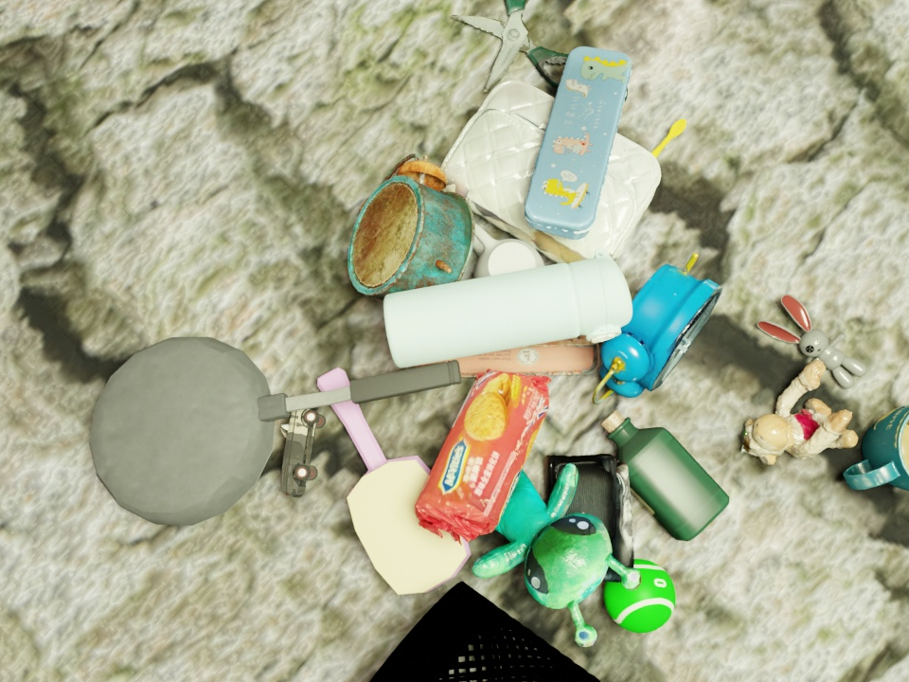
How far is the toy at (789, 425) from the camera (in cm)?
82.7
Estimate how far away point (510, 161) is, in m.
0.80
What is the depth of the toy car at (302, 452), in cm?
81.5
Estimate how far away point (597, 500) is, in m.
0.79
